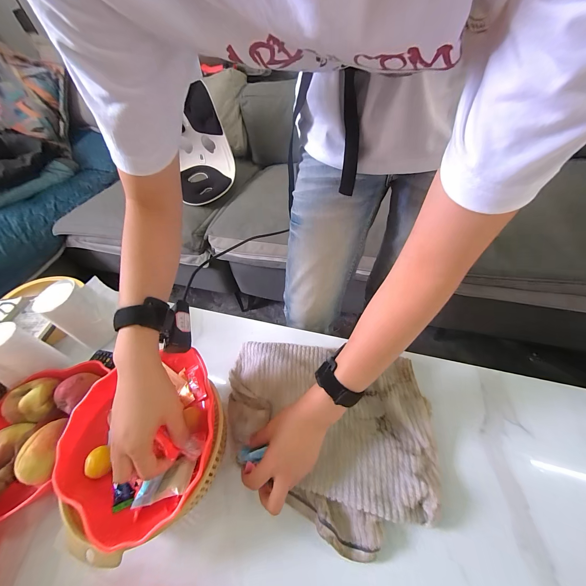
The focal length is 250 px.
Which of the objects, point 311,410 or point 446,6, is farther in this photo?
point 311,410

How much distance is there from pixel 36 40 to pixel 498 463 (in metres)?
2.475

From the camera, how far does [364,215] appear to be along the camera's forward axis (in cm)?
44.0

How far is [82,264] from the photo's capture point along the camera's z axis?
114.1cm

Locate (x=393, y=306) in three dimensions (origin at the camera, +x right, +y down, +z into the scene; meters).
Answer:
(0.108, 0.015, 0.267)

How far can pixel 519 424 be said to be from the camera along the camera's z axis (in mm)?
349

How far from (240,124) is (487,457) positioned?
1.317 meters

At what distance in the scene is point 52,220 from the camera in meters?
1.108

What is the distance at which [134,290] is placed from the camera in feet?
0.966

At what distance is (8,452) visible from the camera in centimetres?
34.8

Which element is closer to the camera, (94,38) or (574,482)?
(94,38)

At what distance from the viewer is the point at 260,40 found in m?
0.184

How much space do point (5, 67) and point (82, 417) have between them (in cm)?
186.2

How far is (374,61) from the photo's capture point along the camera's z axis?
173mm

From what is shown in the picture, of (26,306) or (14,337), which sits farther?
(26,306)

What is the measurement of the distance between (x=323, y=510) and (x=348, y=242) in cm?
39.5

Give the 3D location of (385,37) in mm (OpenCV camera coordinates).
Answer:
(54, -150, 145)

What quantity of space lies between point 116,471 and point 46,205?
141.7 cm

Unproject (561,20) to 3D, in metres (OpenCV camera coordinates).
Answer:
(0.117, -0.118, 0.108)

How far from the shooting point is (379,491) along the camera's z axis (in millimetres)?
302

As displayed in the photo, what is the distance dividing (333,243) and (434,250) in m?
0.234

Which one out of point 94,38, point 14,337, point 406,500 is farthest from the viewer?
point 14,337

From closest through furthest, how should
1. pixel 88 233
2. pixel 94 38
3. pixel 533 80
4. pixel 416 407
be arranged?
pixel 533 80 → pixel 94 38 → pixel 416 407 → pixel 88 233
